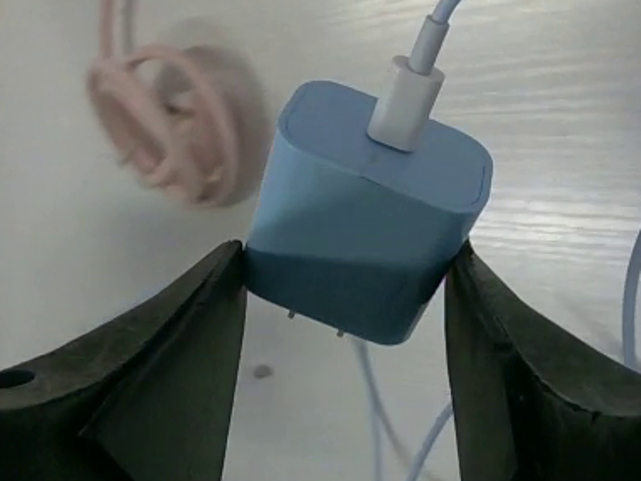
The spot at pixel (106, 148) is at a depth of 39.8 cm.
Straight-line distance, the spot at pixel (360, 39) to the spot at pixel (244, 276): 15.8 cm.
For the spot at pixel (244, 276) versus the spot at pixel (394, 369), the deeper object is the spot at pixel (394, 369).
